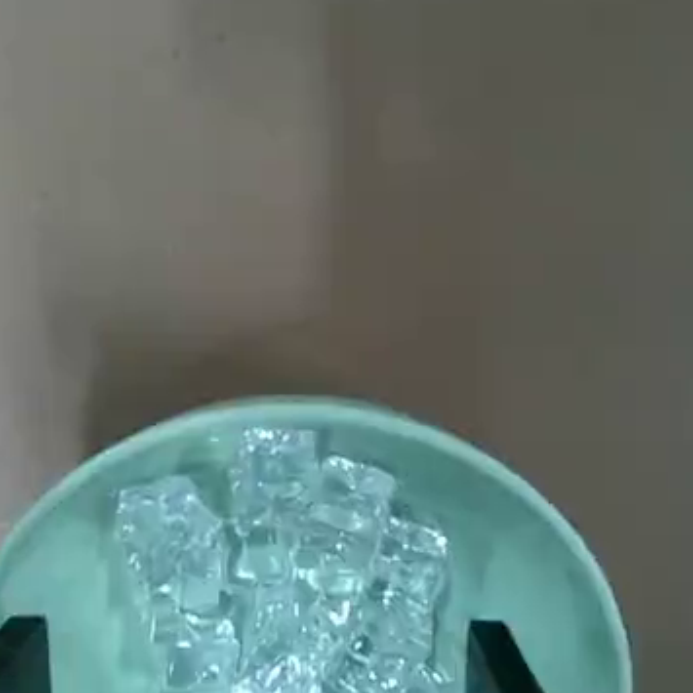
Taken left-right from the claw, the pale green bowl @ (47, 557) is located 1.8 in to the left.
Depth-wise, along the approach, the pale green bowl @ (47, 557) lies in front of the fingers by 0.3 in.
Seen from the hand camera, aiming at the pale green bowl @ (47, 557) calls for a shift up.
